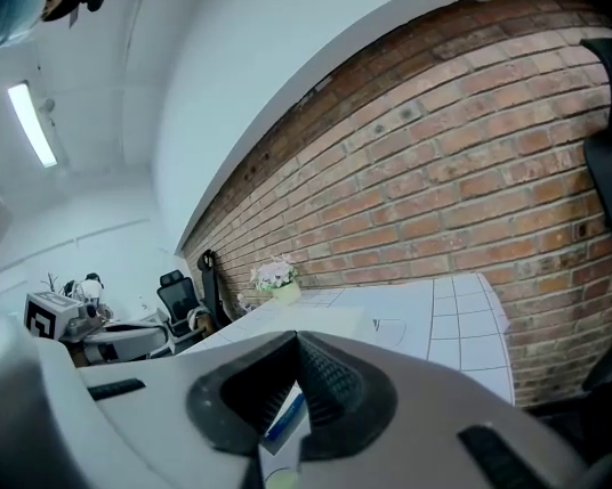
### Quick one: depth of the surface at x=402, y=285?
48.4 cm.

### Pick the nearer of the surface at x=233, y=331 and the surface at x=167, y=160.
The surface at x=233, y=331.

### Say which is more distant from the camera: the surface at x=279, y=269 or the surface at x=154, y=151.
The surface at x=154, y=151.

### The surface at x=312, y=243 vs the surface at x=415, y=270, which is nearer the lens?
The surface at x=415, y=270.

### Between the surface at x=154, y=151 and the surface at x=402, y=285, how far is it?
316.1 cm.

### If you measured straight from the surface at x=312, y=243 to the surface at x=167, y=160 with a ruler, what would you get?
183.3 cm.

